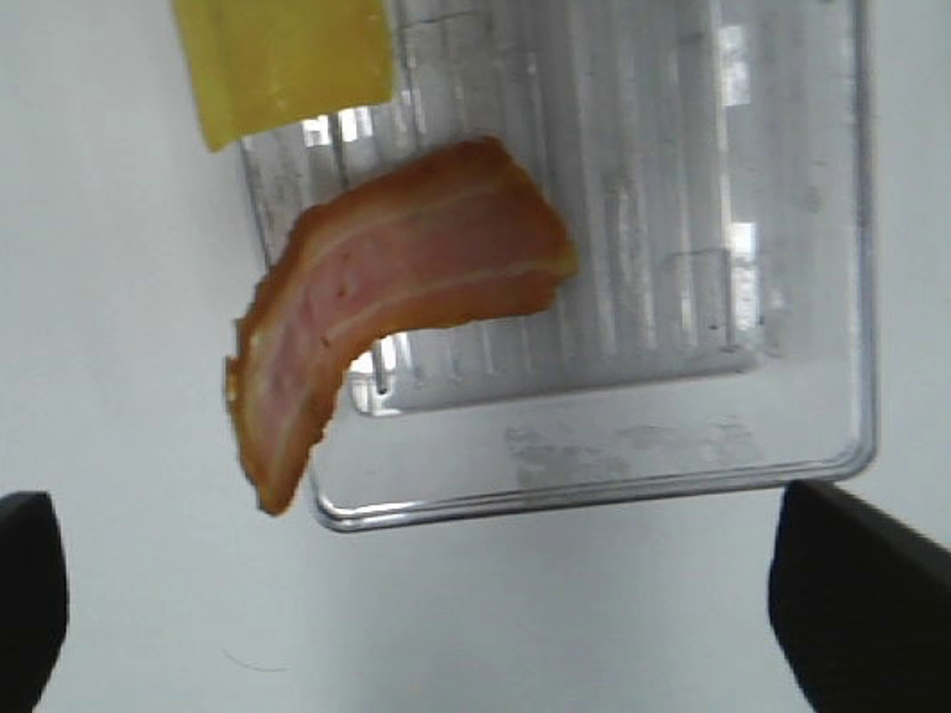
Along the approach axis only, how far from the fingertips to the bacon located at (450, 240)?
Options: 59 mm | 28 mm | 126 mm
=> 126 mm
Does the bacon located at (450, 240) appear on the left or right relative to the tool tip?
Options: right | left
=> right
